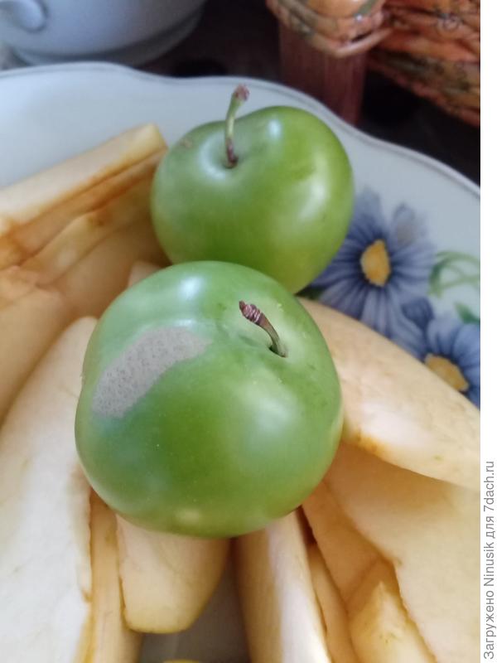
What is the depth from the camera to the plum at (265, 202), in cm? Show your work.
Edge pixels: (158, 166), (351, 216)
True size across the line of sight ~ 4.7 cm
Size in pixels = sqrt((351 - 158)**2 + (216 - 166)**2) = 199 px
Focal length ~ 480 px
Distance = focal length * true size / size in pixels = 480 * 4.7 / 199 = 11.3 cm
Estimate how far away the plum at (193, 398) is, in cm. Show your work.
Edge pixels: (208, 261), (208, 537)
True size across the line of sight ~ 4.8 cm
Size in pixels = 537 - 261 = 276 px
Distance = focal length * true size / size in pixels = 480 * 4.8 / 276 = 8.3 cm
